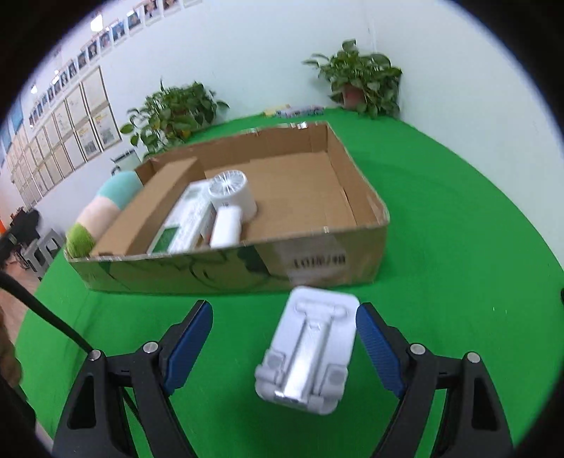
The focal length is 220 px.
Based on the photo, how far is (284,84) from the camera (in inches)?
40.52

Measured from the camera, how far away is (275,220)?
1.046 feet

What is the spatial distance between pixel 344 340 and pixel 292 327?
0.151 ft

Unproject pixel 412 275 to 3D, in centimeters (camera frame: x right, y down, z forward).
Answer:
(14.7, 3.6, 21.7)

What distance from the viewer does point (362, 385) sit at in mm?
146

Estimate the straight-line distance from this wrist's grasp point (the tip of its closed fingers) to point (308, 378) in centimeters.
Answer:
6.7

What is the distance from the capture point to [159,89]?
39.28 inches

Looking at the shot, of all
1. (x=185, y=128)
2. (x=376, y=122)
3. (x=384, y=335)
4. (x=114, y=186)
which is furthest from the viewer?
(x=185, y=128)

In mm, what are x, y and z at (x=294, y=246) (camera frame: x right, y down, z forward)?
(9, 2, 177)

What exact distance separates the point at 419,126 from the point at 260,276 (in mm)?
922

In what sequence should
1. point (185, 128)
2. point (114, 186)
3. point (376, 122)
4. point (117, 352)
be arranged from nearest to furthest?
point (117, 352)
point (114, 186)
point (376, 122)
point (185, 128)

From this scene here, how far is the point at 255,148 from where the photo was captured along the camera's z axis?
50.2 centimetres

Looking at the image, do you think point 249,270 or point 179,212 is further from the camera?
point 179,212

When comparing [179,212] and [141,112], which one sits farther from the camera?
[141,112]

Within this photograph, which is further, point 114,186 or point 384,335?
point 114,186

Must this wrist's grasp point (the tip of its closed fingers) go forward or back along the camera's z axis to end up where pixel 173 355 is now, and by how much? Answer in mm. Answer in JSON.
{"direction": "back", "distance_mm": 65}

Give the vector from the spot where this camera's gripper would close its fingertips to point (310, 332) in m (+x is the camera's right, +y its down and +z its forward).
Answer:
(0.021, 0.037, 0.041)

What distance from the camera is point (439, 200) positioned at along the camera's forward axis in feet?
1.030

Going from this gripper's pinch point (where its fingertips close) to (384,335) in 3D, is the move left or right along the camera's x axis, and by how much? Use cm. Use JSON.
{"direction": "right", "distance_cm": 4.0}

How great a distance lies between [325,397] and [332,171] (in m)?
0.386

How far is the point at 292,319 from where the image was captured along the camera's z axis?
0.186m

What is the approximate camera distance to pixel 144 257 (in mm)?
189

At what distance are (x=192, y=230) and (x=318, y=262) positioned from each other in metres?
0.159

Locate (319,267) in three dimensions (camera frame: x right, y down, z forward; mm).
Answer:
(33, 22, 200)

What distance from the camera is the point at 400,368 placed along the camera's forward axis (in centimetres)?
6.0

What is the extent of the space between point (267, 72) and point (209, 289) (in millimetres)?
1285

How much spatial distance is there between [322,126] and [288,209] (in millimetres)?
266
